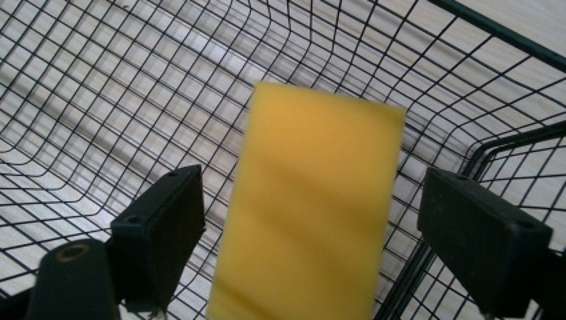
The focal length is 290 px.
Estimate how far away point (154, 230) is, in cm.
6.3
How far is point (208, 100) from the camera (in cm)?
16.8
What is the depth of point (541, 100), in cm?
15.6
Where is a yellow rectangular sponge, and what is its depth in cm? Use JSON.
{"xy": [299, 255], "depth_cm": 12.1}
